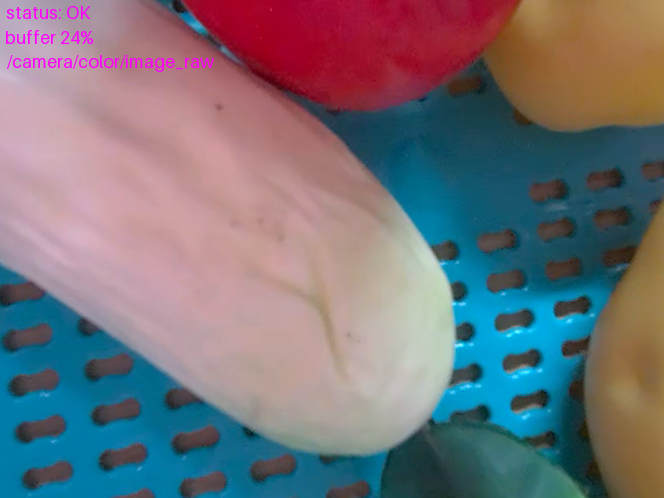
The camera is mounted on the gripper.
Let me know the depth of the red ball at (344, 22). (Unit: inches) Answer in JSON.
{"value_in": 2.9}
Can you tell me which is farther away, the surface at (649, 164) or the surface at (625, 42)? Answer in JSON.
{"value": "surface at (649, 164)"}
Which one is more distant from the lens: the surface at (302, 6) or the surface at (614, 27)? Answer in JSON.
{"value": "surface at (614, 27)"}
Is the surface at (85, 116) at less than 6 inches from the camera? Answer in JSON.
{"value": true}
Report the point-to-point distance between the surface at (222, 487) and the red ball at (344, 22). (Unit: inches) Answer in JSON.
{"value_in": 4.0}
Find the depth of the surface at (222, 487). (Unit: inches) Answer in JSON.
{"value_in": 5.3}
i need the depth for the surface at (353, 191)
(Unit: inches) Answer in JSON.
{"value_in": 3.7}
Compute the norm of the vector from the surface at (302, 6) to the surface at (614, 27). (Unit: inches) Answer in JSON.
{"value_in": 2.7}
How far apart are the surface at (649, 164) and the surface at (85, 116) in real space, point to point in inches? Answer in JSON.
{"value_in": 5.3}
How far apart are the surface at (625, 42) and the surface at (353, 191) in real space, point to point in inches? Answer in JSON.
{"value_in": 2.3}
